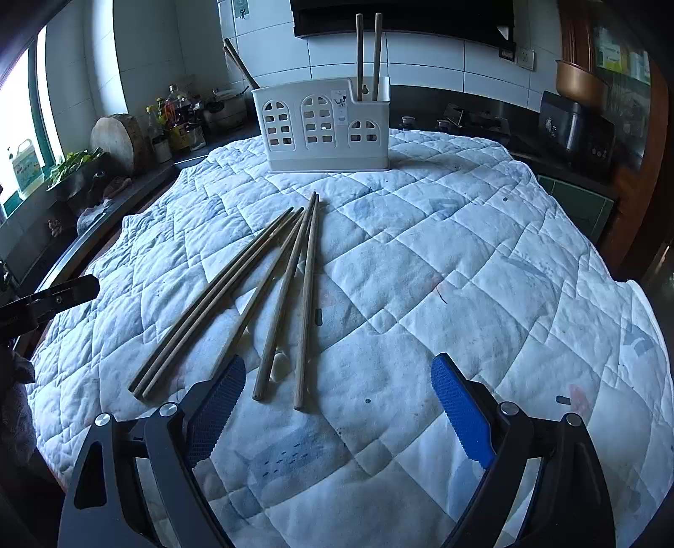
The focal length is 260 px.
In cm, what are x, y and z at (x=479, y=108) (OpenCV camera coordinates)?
(61.7, -76.4, 79.0)

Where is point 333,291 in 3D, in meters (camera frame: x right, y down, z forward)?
(-0.002, 0.003, 0.196)

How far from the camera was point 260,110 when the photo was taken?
0.303m

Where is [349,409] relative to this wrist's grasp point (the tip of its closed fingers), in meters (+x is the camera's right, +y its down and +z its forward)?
(0.007, 0.031, 0.003)

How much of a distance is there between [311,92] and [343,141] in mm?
85

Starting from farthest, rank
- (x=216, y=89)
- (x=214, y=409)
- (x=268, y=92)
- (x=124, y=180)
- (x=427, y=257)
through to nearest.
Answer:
1. (x=216, y=89)
2. (x=124, y=180)
3. (x=268, y=92)
4. (x=427, y=257)
5. (x=214, y=409)

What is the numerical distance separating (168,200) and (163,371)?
36.9cm

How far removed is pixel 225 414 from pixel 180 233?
0.933 feet

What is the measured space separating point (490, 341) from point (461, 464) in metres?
0.085

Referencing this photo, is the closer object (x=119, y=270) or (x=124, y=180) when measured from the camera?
(x=119, y=270)

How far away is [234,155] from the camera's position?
0.495 m

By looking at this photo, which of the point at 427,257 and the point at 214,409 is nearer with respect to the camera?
the point at 214,409

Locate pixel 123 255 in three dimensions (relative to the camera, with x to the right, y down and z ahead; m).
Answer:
(-0.306, -0.045, 0.278)

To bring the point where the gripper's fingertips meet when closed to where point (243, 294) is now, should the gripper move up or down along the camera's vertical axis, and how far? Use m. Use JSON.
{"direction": "up", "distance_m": 0.030}

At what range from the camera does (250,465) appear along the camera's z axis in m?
0.110

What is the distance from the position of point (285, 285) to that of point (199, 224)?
0.606 ft

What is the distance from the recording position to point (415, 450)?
0.368ft

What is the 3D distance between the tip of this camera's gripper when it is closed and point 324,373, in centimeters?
2.7

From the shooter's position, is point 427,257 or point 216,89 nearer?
point 427,257

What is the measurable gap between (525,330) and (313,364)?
154 millimetres

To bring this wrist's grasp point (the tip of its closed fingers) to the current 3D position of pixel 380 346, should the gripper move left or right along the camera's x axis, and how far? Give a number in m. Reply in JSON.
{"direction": "right", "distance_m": 0.027}

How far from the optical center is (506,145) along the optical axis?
0.558 m

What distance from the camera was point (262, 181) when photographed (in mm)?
358

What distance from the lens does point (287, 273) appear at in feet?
0.674

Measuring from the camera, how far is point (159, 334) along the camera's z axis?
18.0cm

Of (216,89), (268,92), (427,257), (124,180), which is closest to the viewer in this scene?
(427,257)

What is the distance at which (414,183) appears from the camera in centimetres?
31.9
